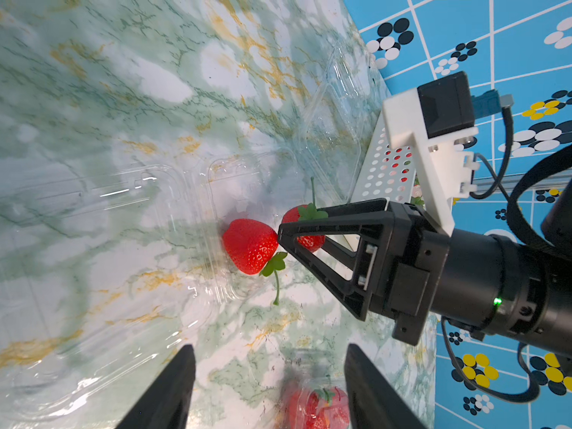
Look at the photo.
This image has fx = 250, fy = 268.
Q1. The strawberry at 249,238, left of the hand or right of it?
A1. Left

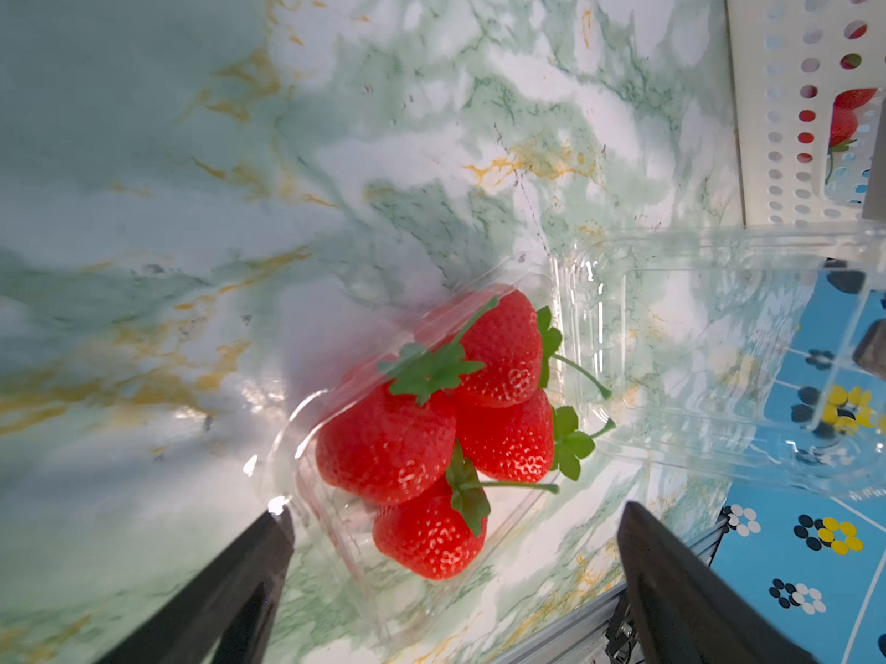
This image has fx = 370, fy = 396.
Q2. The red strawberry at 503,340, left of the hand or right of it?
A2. Right

